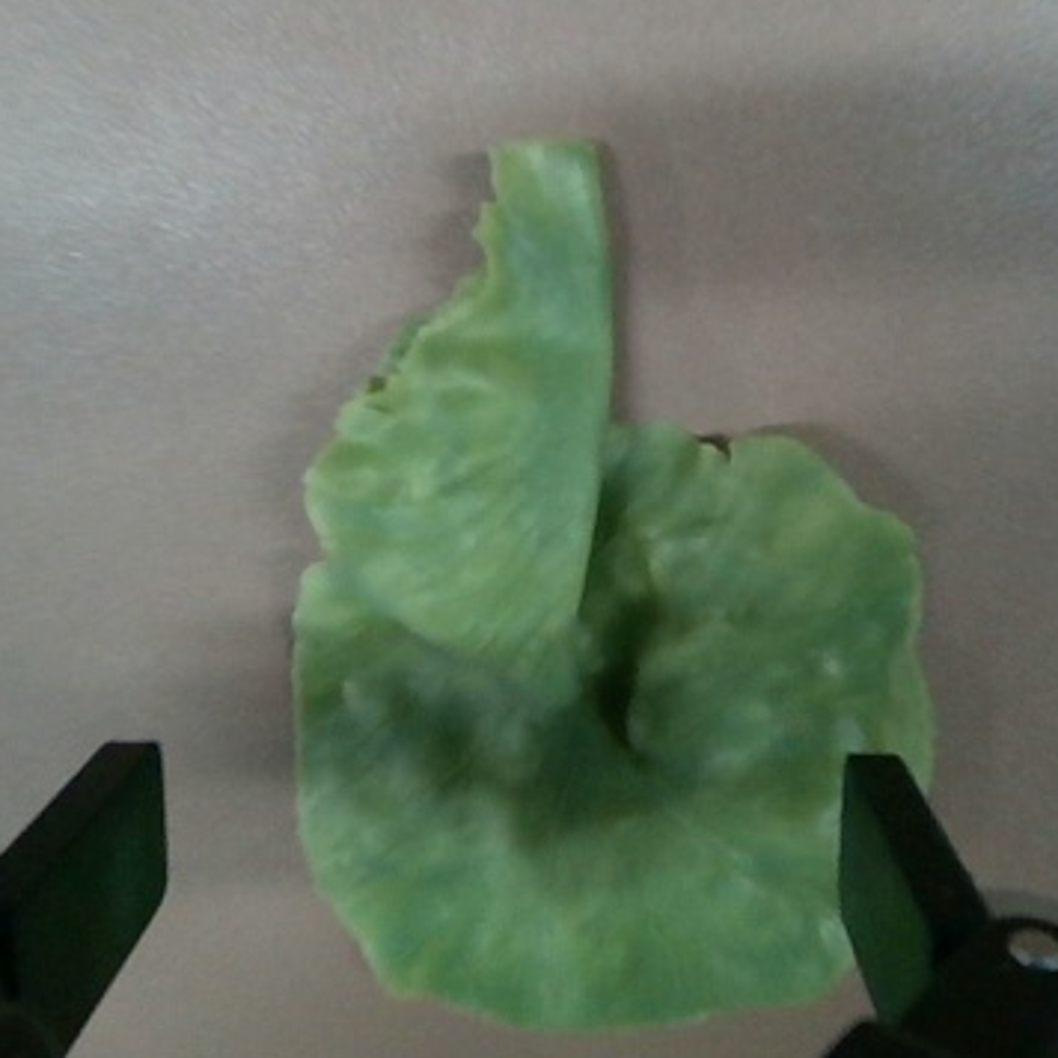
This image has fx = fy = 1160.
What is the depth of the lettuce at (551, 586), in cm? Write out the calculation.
Real size: about 9.6 cm
Opposite edges: (295, 601), (918, 566)
Apparent size = sqrt((918 - 295)^2 + (601 - 566)^2) = 624 px
Distance = focal length * real size / apparent size = 1160 * 9.6 / 624 = 17.8 cm
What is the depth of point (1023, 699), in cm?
18.5
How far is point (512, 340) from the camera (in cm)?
16.3
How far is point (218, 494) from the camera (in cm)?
17.8
